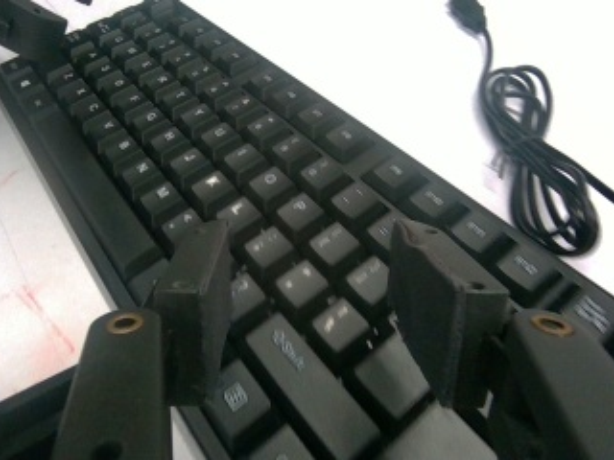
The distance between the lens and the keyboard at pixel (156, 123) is 19 cm.
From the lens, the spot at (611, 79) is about 24 cm away.
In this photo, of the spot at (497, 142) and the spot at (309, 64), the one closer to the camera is the spot at (497, 142).
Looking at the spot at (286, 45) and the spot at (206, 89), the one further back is the spot at (286, 45).
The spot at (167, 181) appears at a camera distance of 17 cm.
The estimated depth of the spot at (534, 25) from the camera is 28 cm.
